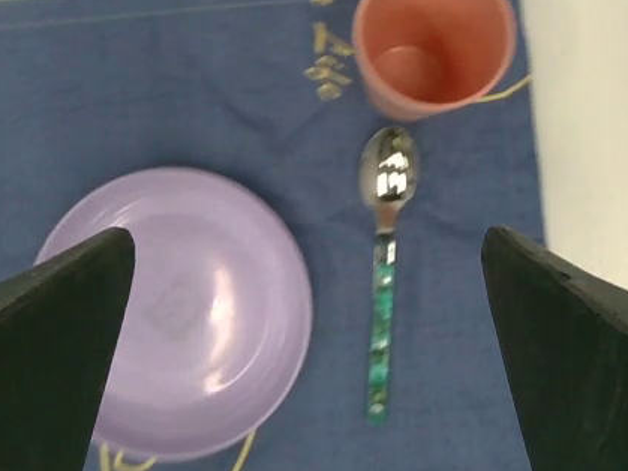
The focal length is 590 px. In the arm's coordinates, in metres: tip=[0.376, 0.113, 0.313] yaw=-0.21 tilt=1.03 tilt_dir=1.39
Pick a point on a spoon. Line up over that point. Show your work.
Spoon: pixel (388, 159)
Where the gripper would land: (328, 246)
Gap right in the image ≈ 0.044 m
Gap up in the image ≈ 0.061 m
Image right, in the arm's axes = (cos(yaw), sin(yaw)) = (cos(-0.21), sin(-0.21)) = (0.978, -0.208)
Image up, in the arm's axes = (-sin(yaw), cos(yaw)) = (0.208, 0.978)
Move = gap right × image right + gap up × image up = 0.044 × (0.978, -0.208) + 0.061 × (0.208, 0.978) = (0.056, 0.051) m
New position = tip + move = (0.376, 0.113) + (0.056, 0.051) = (0.432, 0.164) m
Distance to move = √(0.056² + 0.051²) = 0.076 m
Lined up to begin with (within 0.02 m)? 0.076 ≥ 0.02, so no
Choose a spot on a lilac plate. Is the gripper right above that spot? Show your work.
Lilac plate: pixel (216, 330)
Where the gripper would land: (328, 246)
Gap right in the image ≈ -0.082 m
Gap up in the image ≈ -0.062 m
Image right, in the arm's axes = (cos(yaw), sin(yaw)) = (cos(-0.21), sin(-0.21)) = (0.978, -0.208)
Image up, in the arm's axes = (-sin(yaw), cos(yaw)) = (0.208, 0.978)
Move = gap right × image right + gap up × image up = -0.082 × (0.978, -0.208) + (-0.062) × (0.208, 0.978) = (-0.093, -0.044) m
New position = tip + move = (0.376, 0.113) + (-0.093, -0.044) = (0.283, 0.069) m
Distance to move = √((-0.093)² + (-0.044)²) = 0.103 m
Lined up (within 0.02 m)? 0.103 ≥ 0.02, so no
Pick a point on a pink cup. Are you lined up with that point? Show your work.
Pink cup: pixel (435, 27)
Where the gripper would land: (328, 246)
Gap right in the image ≈ 0.075 m
Gap up in the image ≈ 0.150 m
Image right, in the arm's axes = (cos(yaw), sin(yaw)) = (cos(-0.21), sin(-0.21)) = (0.978, -0.208)
Image up, in the arm's axes = (-sin(yaw), cos(yaw)) = (0.208, 0.978)
Move = gap right × image right + gap up × image up = 0.075 × (0.978, -0.208) + 0.150 × (0.208, 0.978) = (0.105, 0.131) m
New position = tip + move = (0.376, 0.113) + (0.105, 0.131) = (0.481, 0.244) m
Distance to move = √(0.105² + 0.131²) = 0.168 m
Lined up (within 0.02 m)? 0.168 ≥ 0.02, so no
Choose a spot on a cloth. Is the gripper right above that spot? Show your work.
Cloth: pixel (225, 77)
Where the gripper would land: (328, 246)
Gap right in the image ≈ -0.079 m
Gap up in the image ≈ 0.128 m
Image right, in the arm's axes = (cos(yaw), sin(yaw)) = (cos(-0.21), sin(-0.21)) = (0.978, -0.208)
Image up, in the arm's axes = (-sin(yaw), cos(yaw)) = (0.208, 0.978)
Move = gap right × image right + gap up × image up = -0.079 × (0.978, -0.208) + 0.128 × (0.208, 0.978) = (-0.051, 0.142) m
New position = tip + move = (0.376, 0.113) + (-0.051, 0.142) = (0.325, 0.255) m
Distance to move = √((-0.051)² + 0.142²) = 0.151 m
Lined up (within 0.02 m)? 0.151 ≥ 0.02, so no
